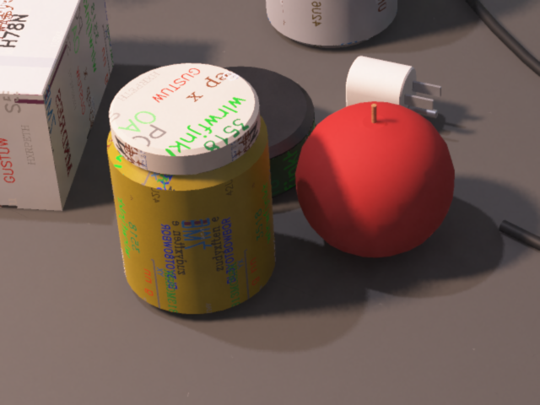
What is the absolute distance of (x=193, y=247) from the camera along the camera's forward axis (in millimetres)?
816

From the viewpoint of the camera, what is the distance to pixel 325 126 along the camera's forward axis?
0.853 metres

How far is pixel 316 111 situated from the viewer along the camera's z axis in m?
0.972

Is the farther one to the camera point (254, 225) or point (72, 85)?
point (72, 85)

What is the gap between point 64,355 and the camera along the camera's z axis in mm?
835

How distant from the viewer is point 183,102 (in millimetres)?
811

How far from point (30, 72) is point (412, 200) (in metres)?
0.208

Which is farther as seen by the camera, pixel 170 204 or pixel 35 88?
pixel 35 88

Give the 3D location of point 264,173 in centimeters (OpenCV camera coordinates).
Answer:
(-0.3, -1.4, 81.9)

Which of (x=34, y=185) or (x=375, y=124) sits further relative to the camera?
(x=34, y=185)

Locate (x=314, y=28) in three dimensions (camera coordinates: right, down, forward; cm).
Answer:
(2.6, -10.2, 100.4)

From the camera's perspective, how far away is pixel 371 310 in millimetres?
849

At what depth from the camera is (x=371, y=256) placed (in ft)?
2.811

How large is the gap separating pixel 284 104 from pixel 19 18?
0.487 ft

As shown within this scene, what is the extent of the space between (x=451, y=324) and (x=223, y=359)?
113 millimetres

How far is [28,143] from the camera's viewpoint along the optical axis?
0.889m

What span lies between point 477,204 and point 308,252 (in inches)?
3.76
